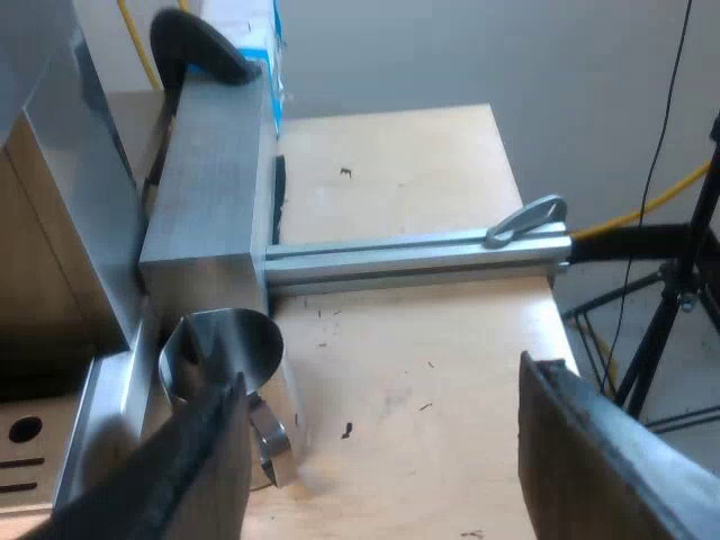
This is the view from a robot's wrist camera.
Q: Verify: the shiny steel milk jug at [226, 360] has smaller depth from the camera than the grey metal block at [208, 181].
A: yes
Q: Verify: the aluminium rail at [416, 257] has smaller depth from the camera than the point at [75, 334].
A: no
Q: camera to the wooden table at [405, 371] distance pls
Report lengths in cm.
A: 49.1 cm
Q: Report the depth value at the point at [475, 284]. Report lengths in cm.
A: 55.1 cm
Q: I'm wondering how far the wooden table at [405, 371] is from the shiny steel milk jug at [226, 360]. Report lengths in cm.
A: 13.9 cm
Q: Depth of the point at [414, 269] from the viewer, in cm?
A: 55.3 cm
